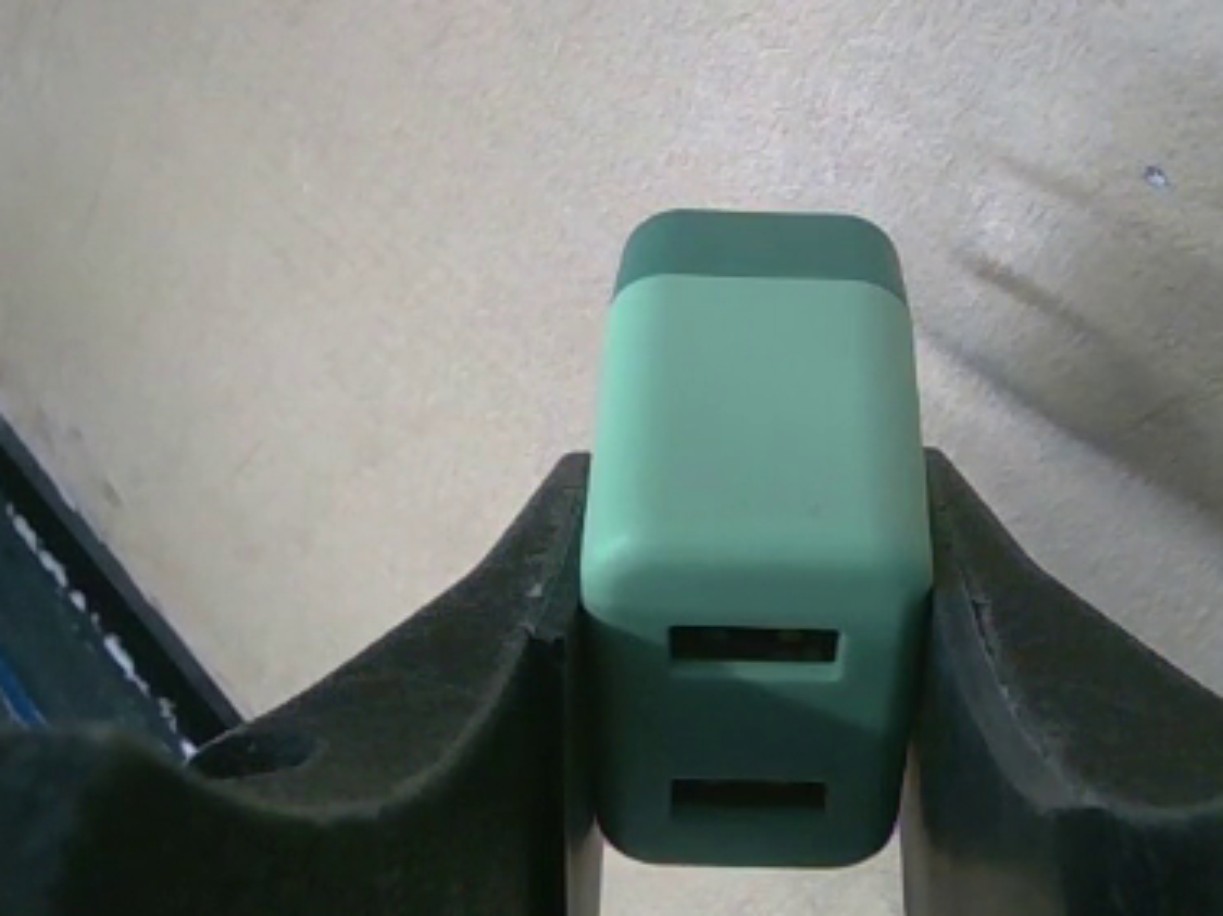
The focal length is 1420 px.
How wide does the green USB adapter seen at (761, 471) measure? My estimate is 2.5 centimeters.
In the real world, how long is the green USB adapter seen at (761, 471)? That's around 5.6 centimeters.
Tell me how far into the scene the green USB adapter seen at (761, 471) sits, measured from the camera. About 10.7 centimeters from the camera.
